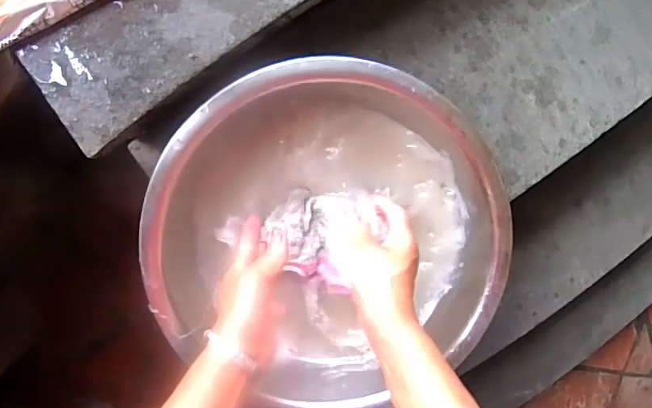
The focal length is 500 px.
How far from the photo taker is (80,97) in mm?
381

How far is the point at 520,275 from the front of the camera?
0.799m

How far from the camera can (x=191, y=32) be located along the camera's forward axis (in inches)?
15.05

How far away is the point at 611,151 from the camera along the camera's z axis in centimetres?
73.7

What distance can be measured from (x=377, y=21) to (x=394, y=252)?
10.10 inches

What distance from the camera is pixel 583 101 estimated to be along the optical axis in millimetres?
548

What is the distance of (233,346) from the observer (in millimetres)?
387

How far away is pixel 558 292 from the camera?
0.783 meters

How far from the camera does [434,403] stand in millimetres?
362

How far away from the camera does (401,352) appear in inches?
15.39

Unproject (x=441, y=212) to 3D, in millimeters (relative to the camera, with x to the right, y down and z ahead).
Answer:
(125, 7, 522)

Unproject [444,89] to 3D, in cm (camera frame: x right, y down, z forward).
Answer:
(13.4, -13.0, 53.4)

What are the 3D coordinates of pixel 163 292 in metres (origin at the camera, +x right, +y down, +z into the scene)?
(-0.151, 0.082, 0.439)
